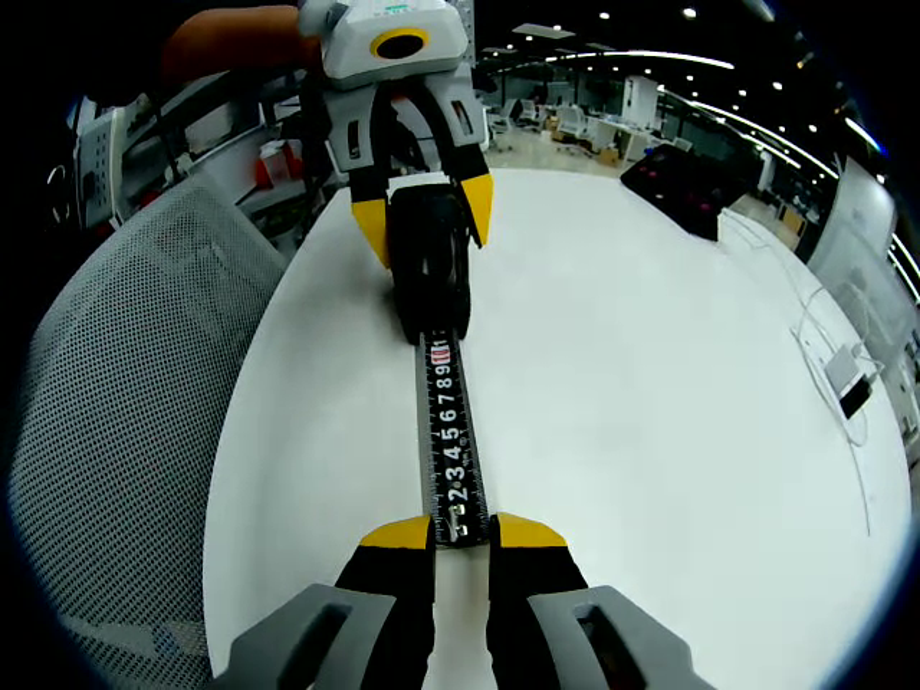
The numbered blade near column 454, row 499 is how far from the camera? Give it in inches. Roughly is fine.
5 inches

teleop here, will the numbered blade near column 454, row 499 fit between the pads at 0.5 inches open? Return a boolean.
false

